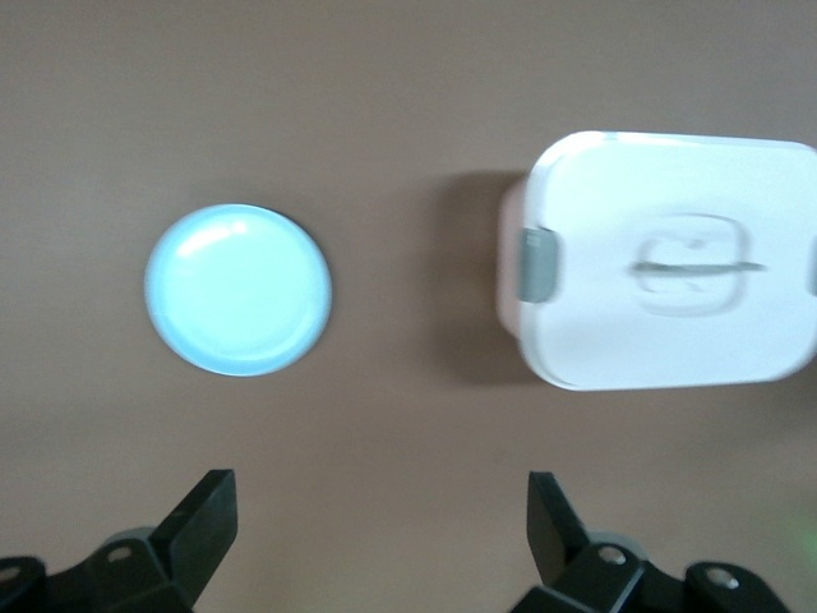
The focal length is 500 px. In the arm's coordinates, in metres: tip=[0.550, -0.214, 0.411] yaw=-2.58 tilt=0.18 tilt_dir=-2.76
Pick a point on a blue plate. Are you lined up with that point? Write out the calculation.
Blue plate: at (236, 277)
Spot straight below the gripper: (341, 324)
Error right in the image ~ -0.111 m
Error up in the image ~ 0.059 m
Image right, in the arm's axes = (cos(yaw), sin(yaw)) = (cos(-2.58), sin(-2.58)) = (-0.846, -0.533)
Image up, in the arm's axes = (-sin(yaw), cos(yaw)) = (0.533, -0.846)
Move = error right * image right + error up * image up = -0.111 * (-0.846, -0.533) + 0.059 * (0.533, -0.846) = (0.125, 0.009) m
New position = tip + move = (0.550, -0.214) + (0.125, 0.009) = (0.675, -0.205) m
Length of the move = sqrt(0.125**2 + 0.009**2) = 0.125 m
Lined up (within 0.02 m)? 0.125 >= 0.02, so no
